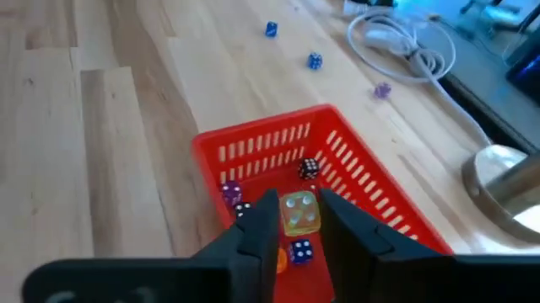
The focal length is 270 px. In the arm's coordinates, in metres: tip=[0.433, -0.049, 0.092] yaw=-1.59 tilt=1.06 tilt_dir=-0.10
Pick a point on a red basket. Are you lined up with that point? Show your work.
Red basket: pixel (250, 152)
Going straight down, the gripper lands at: (270, 270)
Error right in the picture ≈ -0.020 m
Error up in the picture ≈ 0.072 m
Picture right, in the arm's axes = (cos(yaw), sin(yaw)) = (cos(-1.59), sin(-1.59)) = (-0.019, -1.000)
Picture up, in the arm's axes = (-sin(yaw), cos(yaw)) = (1.000, -0.019)
Move = error right * picture right + error up * picture up = -0.020 * (-0.019, -1.000) + 0.072 * (1.000, -0.019) = (0.072, 0.019) m
Goal = tip + move = (0.433, -0.049) + (0.072, 0.019) = (0.505, -0.030) m
Length of the move = sqrt(0.072^2 + 0.019^2) = 0.074 m
Lined up (within 0.02 m)? 0.074 >= 0.02, so no
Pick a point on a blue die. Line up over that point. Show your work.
Blue die: pixel (300, 249)
Going straight down, the gripper lands at: (270, 270)
Error right in the picture ≈ 0.019 m
Error up in the picture ≈ 0.011 m
Picture right, in the arm's axes = (cos(yaw), sin(yaw)) = (cos(-1.59), sin(-1.59)) = (-0.019, -1.000)
Picture up, in the arm's axes = (-sin(yaw), cos(yaw)) = (1.000, -0.019)
Move = error right * picture right + error up * picture up = 0.019 * (-0.019, -1.000) + 0.011 * (1.000, -0.019) = (0.011, -0.019) m
Goal = tip + move = (0.433, -0.049) + (0.011, -0.019) = (0.444, -0.068) m
Length of the move = sqrt(0.011^2 + (-0.019)^2) = 0.022 m
Lined up already (within 0.02 m)? 0.022 >= 0.02, so no
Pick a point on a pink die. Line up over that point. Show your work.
Pink die: pixel (231, 190)
Going straight down, the gripper lands at: (270, 270)
Error right in the picture ≈ -0.032 m
Error up in the picture ≈ 0.049 m
Picture right, in the arm's axes = (cos(yaw), sin(yaw)) = (cos(-1.59), sin(-1.59)) = (-0.019, -1.000)
Picture up, in the arm's axes = (-sin(yaw), cos(yaw)) = (1.000, -0.019)
Move = error right * picture right + error up * picture up = -0.032 * (-0.019, -1.000) + 0.049 * (1.000, -0.019) = (0.050, 0.031) m
Goal = tip + move = (0.433, -0.049) + (0.050, 0.031) = (0.483, -0.018) m
Length of the move = sqrt(0.050^2 + 0.031^2) = 0.059 m
Lined up already (within 0.02 m)? 0.059 >= 0.02, so no
